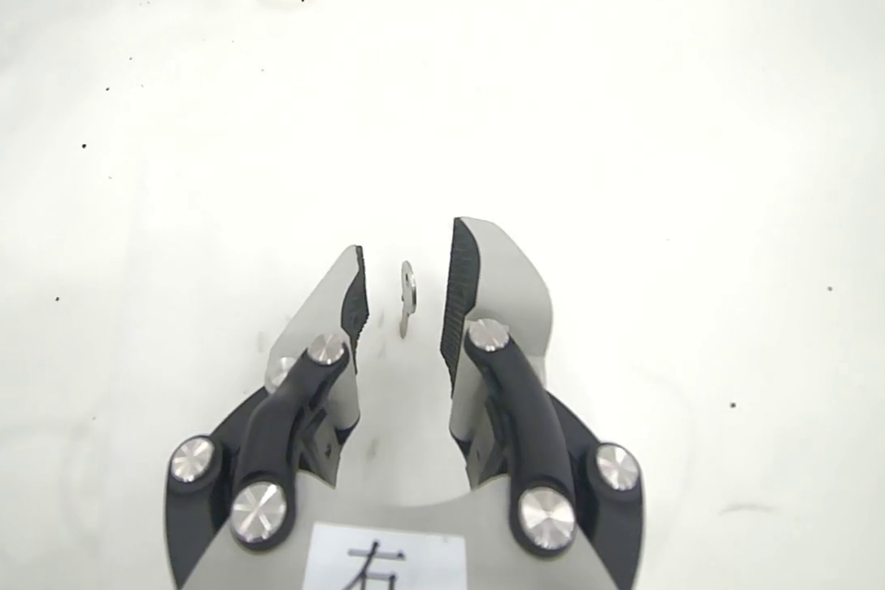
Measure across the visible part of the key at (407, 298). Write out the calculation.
True size ≈ 2.7 cm
Edges: (407, 328), (409, 262)
Size in pixels = √((409 − 407)² + (328 − 262)²) = 66 px
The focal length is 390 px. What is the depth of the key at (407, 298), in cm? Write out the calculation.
Depth = focal length × true size ÷ size in pixels = 390 × 2.7 ÷ 66 = 16.0 cm
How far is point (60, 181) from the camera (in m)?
0.181
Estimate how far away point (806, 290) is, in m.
0.157
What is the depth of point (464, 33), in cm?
19.6
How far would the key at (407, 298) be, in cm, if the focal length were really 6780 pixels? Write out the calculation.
Depth = focal length × true size ÷ size in pixels = 6780 × 2.7 ÷ 66 = 277.4 cm
